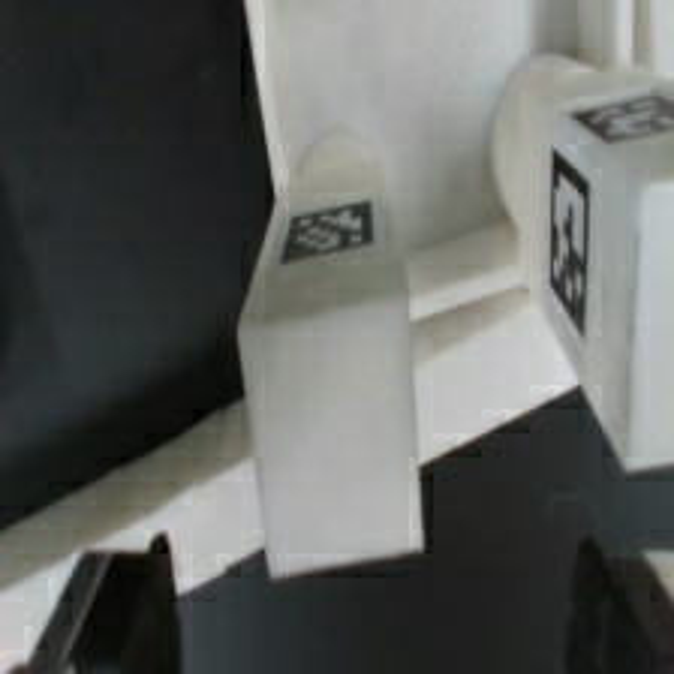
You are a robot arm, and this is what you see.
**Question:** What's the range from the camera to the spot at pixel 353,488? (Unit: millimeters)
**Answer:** Approximately 90 mm.

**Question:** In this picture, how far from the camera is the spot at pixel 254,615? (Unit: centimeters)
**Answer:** Looks like 21.0 cm.

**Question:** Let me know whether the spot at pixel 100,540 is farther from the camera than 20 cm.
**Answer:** no

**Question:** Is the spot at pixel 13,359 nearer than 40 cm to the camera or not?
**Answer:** yes

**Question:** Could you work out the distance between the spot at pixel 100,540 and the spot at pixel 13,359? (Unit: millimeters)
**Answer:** Estimated: 59 mm.

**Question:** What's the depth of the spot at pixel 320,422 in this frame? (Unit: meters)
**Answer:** The camera is 0.087 m from the spot at pixel 320,422.

